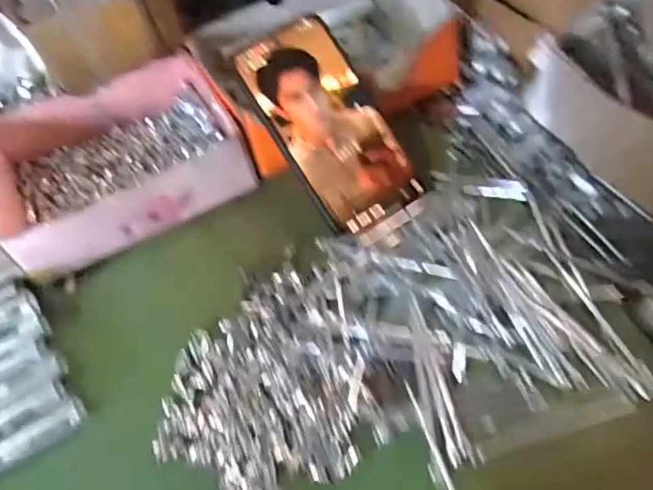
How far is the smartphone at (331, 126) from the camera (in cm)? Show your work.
Edges: (270, 33), (384, 215)
True size across the view ~ 15.0 cm
Size in the image = sqrt((384 - 270)**2 + (215 - 33)**2) = 215 px
Focal length ~ 520 px
Depth = focal length * true size / size in the image = 520 * 15.0 / 215 = 36.3 cm
